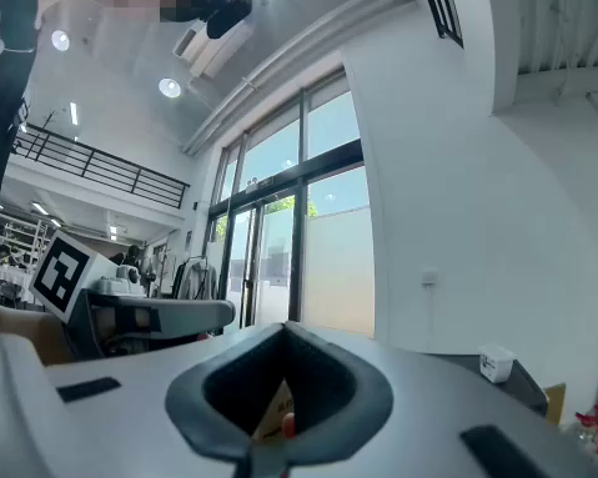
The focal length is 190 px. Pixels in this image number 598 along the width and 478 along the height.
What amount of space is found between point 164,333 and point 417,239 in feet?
4.547

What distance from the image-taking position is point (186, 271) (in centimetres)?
273.1

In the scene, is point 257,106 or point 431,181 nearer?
point 431,181

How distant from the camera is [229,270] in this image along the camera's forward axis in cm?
301.4

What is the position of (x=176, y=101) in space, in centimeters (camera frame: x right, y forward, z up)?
(-294.0, 337.6, 334.8)

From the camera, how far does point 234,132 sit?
3.738 metres

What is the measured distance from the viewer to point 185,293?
2.623m

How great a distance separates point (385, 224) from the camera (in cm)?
133.0

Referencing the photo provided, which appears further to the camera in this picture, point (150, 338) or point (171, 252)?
point (171, 252)

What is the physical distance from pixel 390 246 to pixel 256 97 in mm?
3669

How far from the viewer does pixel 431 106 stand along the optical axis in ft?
3.839

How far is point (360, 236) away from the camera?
1.759m

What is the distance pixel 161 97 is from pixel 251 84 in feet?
9.204

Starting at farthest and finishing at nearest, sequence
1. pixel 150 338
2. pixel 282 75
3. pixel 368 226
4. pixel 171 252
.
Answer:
pixel 171 252 > pixel 282 75 > pixel 368 226 > pixel 150 338

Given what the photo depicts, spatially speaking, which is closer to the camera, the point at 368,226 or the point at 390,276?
the point at 390,276

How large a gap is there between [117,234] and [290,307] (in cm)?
554.8

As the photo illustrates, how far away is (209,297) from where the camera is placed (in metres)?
2.833

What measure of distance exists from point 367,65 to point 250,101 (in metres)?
2.515

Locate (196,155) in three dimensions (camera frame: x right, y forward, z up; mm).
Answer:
(-2827, 4496, 2325)

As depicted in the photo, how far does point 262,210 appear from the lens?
2783mm

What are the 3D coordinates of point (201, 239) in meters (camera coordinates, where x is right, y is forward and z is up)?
(-2.052, 3.661, -0.010)

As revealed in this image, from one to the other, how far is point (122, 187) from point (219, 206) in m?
2.452

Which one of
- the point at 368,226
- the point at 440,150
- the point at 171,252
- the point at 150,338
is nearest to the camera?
the point at 150,338
